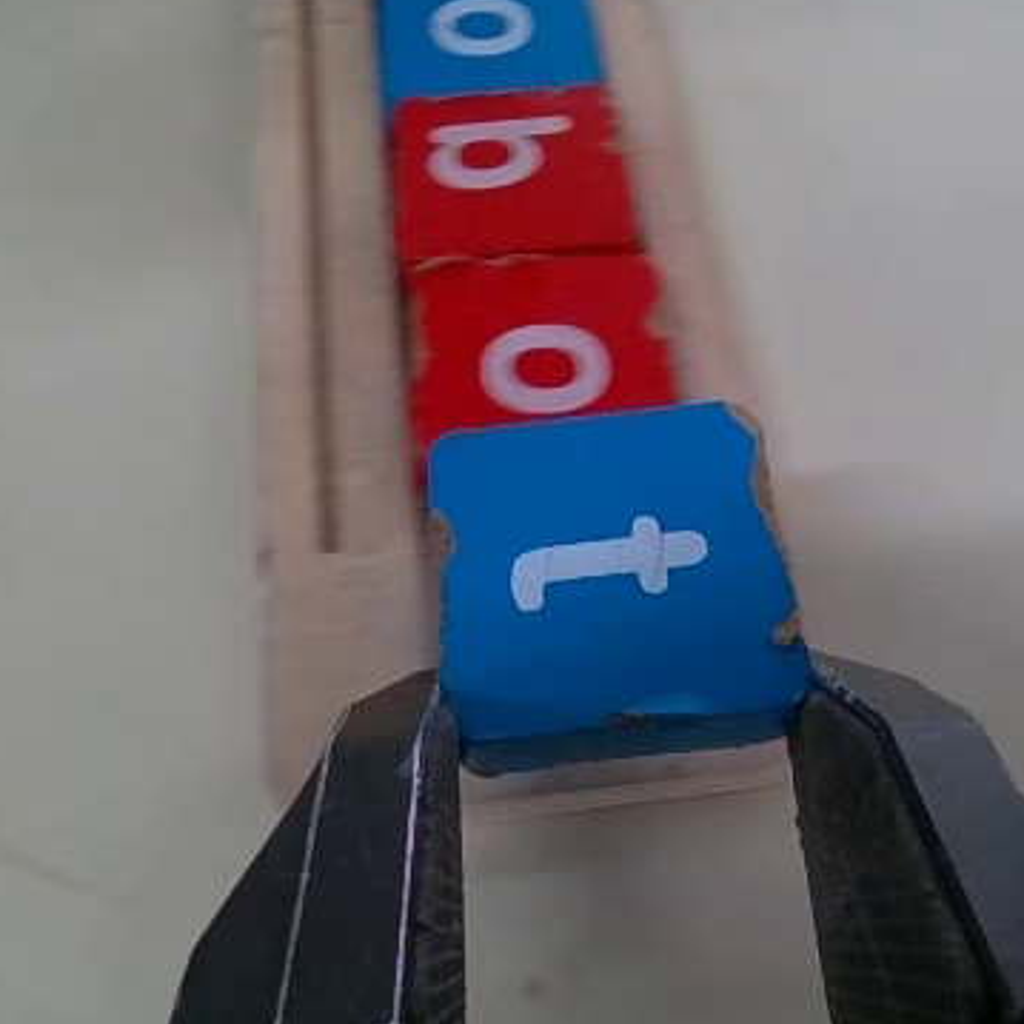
Is the blue block near (x=617, y=580)'s width under 1.5 centimetres?
No.
For the blue block near (x=617, y=580) and the red block near (x=494, y=172), which is farther from the camera?
That's the red block.
